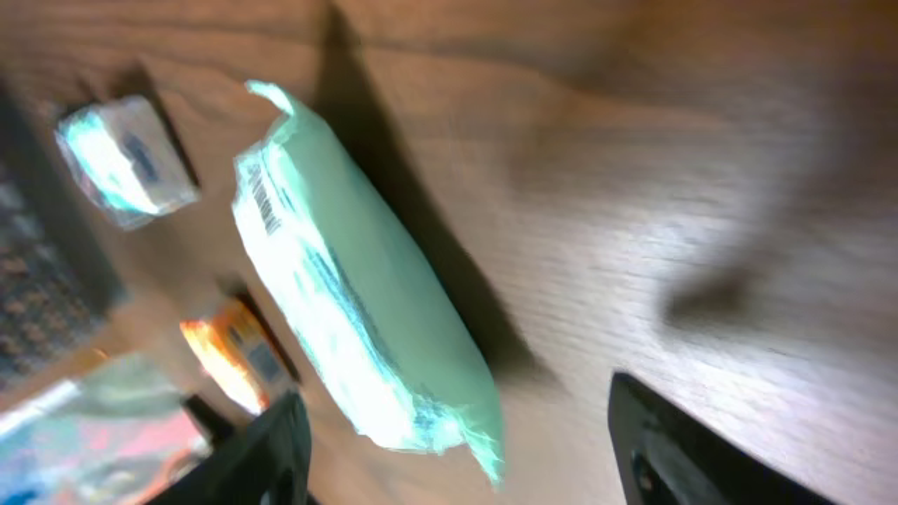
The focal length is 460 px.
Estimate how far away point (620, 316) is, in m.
0.107
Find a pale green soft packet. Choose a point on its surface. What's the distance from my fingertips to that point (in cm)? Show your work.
Where the fingertips would meet: pixel (444, 417), depth: about 9.5 cm
Pale green soft packet: pixel (344, 271), depth: about 11.7 cm
Forward = object depth - fingertip depth = 11.7 - 9.5 = 2.2 cm
Right of the fingertips: about -2.6 cm
Down from the fingertips: about -2.9 cm
Straight-line distance = sqrt(forward^2 + right^2 + down^2) = sqrt(2.2^2 + (-2.6)^2 + (-2.9)^2) = 4.5 cm
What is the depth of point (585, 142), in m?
0.092
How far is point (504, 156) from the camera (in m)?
0.106
